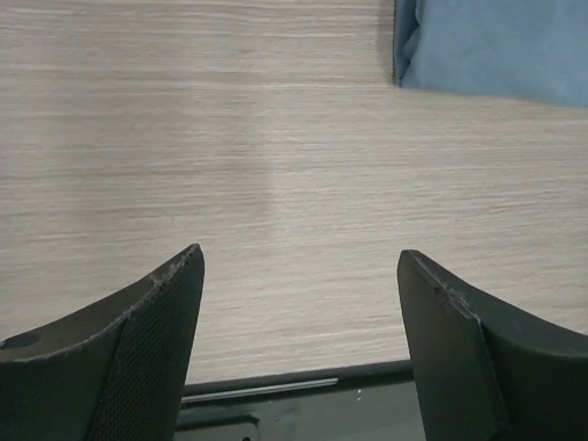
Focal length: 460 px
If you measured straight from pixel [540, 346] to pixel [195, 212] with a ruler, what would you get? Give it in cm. 28.7cm
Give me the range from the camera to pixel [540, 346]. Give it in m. 0.067m
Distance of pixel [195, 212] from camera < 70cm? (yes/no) yes
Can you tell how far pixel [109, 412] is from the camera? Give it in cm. 8.1cm
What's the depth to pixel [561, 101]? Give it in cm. 35.8cm
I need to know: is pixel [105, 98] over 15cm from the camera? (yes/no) yes
